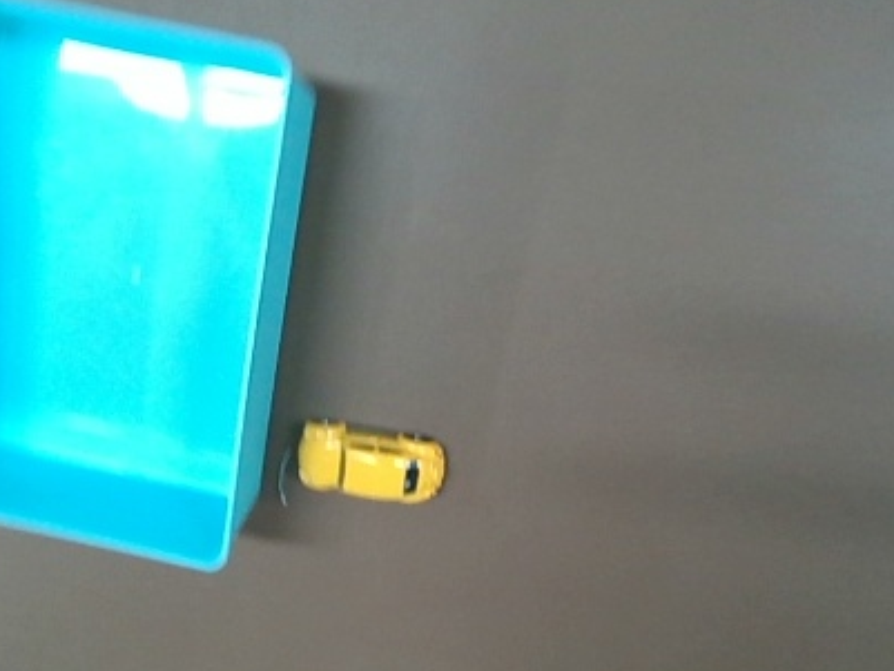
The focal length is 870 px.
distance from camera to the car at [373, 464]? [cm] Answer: ~60.7 cm
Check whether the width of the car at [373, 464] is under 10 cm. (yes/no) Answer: Yes
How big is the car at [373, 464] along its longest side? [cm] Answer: ~10.6 cm
